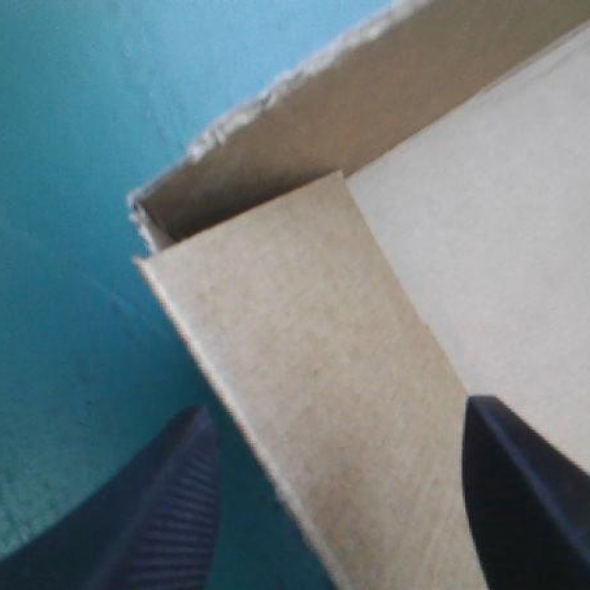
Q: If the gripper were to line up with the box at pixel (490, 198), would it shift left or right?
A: right
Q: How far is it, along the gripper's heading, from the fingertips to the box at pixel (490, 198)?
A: 13.9cm
